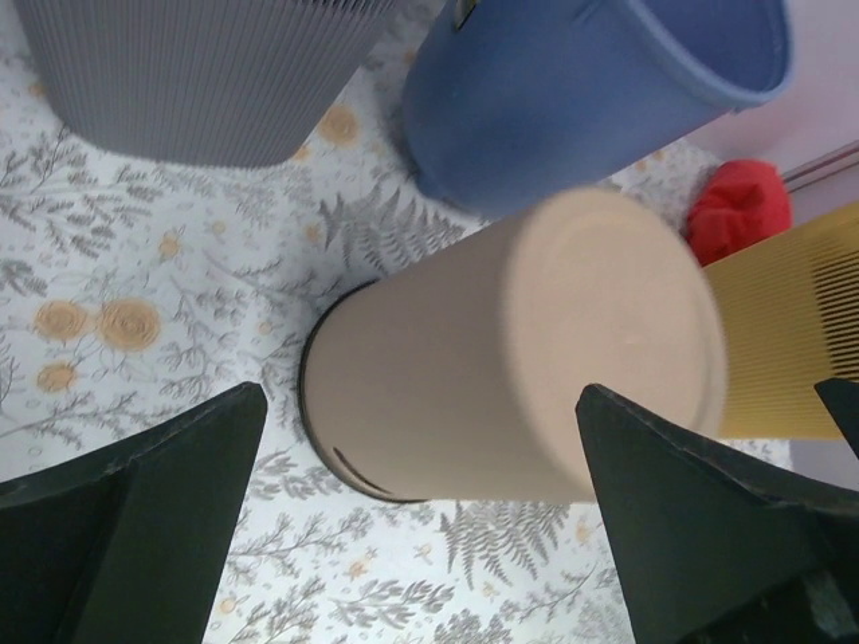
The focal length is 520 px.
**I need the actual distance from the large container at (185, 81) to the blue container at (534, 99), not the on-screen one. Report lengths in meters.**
0.233m.

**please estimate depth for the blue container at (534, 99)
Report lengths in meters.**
0.376m.

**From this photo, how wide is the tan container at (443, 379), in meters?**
0.138m.

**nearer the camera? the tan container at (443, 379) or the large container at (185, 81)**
The tan container.

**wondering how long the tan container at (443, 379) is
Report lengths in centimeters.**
29.1cm.

